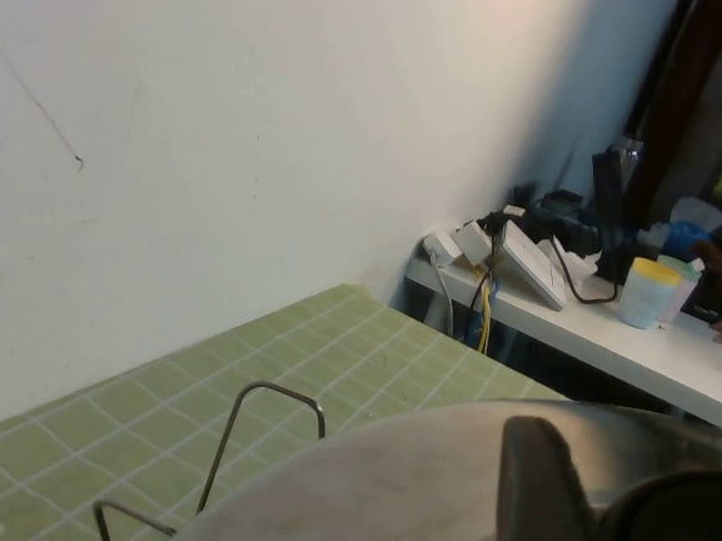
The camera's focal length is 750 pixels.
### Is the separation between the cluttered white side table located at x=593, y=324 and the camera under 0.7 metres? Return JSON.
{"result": false}

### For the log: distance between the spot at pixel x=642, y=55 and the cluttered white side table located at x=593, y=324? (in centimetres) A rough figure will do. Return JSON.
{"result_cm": 66}

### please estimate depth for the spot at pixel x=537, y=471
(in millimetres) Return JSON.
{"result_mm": 92}

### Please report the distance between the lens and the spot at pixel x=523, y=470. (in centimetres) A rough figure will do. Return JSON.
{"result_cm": 9}

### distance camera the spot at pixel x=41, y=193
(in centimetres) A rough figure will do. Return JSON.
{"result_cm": 43}

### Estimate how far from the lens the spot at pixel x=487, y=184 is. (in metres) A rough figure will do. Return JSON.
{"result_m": 1.09}

